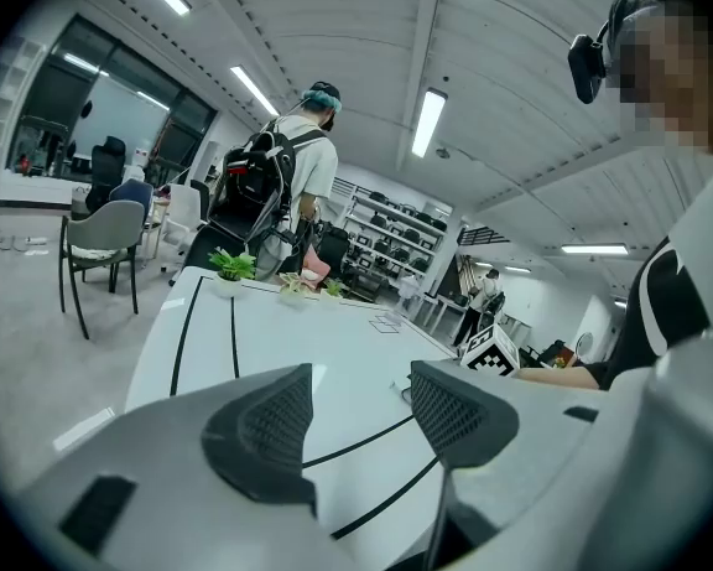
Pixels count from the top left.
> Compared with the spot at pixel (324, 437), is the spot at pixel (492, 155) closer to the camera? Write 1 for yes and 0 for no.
0
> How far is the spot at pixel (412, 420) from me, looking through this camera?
271 millimetres
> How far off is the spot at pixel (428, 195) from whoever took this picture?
3704 millimetres
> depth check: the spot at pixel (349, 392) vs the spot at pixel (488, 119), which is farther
the spot at pixel (488, 119)
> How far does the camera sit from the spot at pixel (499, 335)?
243 millimetres
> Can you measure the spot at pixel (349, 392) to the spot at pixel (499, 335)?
253 millimetres
